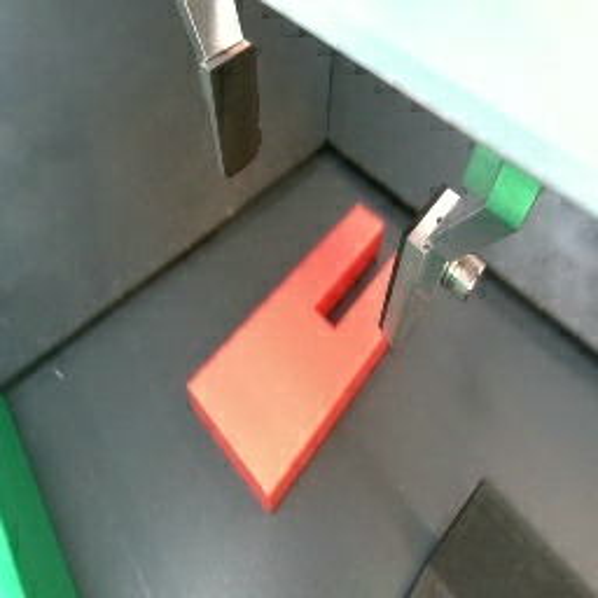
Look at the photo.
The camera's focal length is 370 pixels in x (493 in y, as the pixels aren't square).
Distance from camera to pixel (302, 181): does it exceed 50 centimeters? no
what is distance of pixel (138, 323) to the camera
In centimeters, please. I'd say 23.9 centimeters.
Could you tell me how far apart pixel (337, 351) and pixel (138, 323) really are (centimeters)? 13.1 centimeters
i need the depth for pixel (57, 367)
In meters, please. Looks like 0.222 meters.
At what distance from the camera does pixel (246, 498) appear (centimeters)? Depth: 18.8 centimeters.
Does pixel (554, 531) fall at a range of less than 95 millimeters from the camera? no
